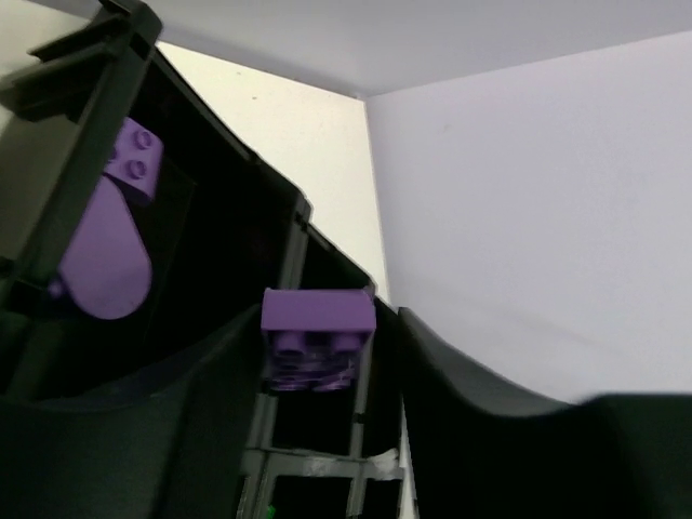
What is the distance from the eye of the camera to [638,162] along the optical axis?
511 millimetres

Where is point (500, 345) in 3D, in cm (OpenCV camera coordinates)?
(23.2, 12.4, 63.1)

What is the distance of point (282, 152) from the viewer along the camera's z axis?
377 mm

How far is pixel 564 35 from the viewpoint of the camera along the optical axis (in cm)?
44.4

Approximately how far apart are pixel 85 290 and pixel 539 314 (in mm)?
581

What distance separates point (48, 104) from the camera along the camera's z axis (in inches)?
6.12

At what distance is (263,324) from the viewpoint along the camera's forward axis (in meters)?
0.11

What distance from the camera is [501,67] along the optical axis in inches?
20.75

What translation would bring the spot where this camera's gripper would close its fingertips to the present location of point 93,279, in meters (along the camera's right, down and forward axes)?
(-0.093, -0.011, 0.017)

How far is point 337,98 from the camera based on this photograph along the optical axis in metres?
0.50

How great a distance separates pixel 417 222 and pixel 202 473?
1.860 ft

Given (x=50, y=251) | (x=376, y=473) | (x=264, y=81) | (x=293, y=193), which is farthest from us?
(x=264, y=81)

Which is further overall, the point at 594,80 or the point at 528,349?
the point at 528,349

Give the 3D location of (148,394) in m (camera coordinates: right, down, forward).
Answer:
(-0.034, 0.023, 0.073)

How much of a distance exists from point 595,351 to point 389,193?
36.7 cm

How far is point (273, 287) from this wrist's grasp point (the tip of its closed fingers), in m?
0.07

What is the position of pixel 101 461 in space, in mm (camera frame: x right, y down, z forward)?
(-32, 26, 55)

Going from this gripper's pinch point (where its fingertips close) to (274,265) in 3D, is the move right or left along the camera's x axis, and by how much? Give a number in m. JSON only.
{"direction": "left", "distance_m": 0.030}

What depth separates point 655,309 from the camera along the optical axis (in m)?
0.55

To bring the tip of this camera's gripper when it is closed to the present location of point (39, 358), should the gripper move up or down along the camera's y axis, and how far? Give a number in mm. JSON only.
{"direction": "down", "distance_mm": 23}

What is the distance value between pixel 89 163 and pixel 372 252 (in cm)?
47.8

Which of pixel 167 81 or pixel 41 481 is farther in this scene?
pixel 167 81

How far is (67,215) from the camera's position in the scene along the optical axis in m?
0.11

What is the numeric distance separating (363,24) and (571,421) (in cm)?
36.3

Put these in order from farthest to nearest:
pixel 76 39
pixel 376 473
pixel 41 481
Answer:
pixel 376 473 → pixel 76 39 → pixel 41 481

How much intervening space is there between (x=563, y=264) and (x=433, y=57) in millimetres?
323

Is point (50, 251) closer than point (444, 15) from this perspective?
Yes
